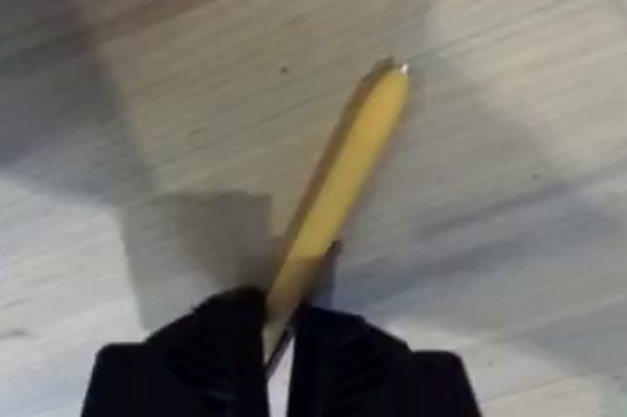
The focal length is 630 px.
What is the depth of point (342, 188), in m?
0.173
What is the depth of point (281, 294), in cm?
20.5
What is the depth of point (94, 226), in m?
0.183
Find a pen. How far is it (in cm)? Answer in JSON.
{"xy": [335, 182], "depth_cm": 17.3}
